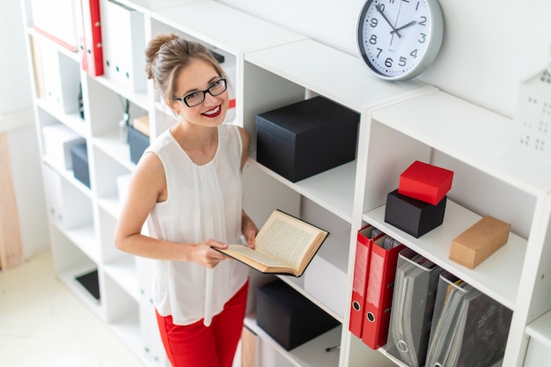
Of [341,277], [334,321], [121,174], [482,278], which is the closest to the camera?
[482,278]

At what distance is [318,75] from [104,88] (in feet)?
4.30

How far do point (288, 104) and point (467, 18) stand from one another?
28.1 inches

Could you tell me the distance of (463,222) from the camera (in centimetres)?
203

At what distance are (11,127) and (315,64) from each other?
206 cm

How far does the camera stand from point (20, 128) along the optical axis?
12.1ft

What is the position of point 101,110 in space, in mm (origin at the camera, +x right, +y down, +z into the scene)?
(-744, -313, 3121)

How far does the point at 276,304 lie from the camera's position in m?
2.60

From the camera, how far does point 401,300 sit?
2.01 metres

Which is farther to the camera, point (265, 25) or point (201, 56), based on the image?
point (265, 25)

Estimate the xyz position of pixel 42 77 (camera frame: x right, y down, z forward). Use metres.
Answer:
(-1.08, -0.49, 3.37)

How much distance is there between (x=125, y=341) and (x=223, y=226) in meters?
1.38

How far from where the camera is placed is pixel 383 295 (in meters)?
2.05

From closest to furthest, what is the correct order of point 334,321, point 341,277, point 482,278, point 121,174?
point 482,278, point 341,277, point 334,321, point 121,174

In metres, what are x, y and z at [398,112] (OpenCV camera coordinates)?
(0.32, -0.18, 1.89)

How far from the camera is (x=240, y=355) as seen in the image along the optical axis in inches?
113

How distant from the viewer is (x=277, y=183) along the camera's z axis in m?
2.57

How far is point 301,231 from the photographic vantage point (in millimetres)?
2195

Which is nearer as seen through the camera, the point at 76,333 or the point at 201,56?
the point at 201,56

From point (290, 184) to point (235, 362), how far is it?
1.02 metres

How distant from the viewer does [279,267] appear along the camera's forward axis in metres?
2.07

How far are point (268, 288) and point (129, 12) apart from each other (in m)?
1.12
